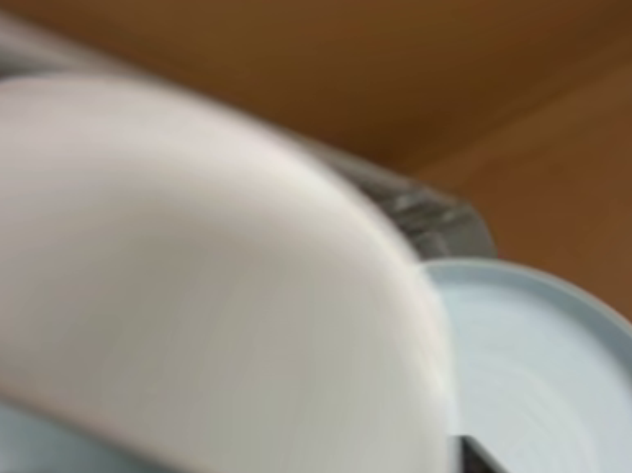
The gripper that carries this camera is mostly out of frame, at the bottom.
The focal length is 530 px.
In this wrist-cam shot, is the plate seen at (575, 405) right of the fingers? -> Yes.
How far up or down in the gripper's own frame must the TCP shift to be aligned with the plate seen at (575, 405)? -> 7.0 cm down.
